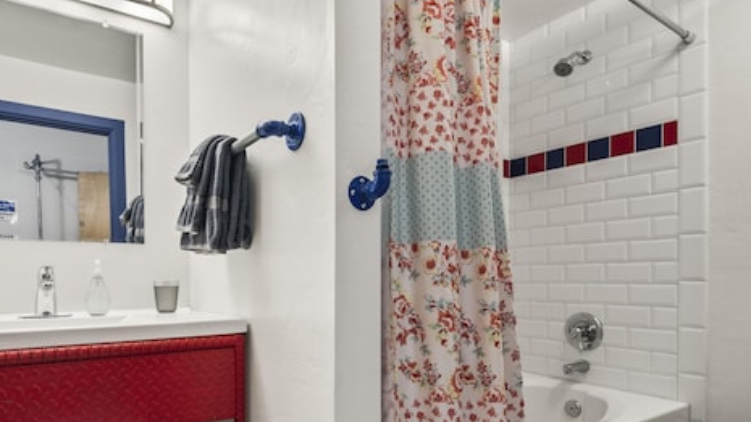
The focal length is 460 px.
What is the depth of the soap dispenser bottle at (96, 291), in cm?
146.6
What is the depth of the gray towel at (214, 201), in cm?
127.6
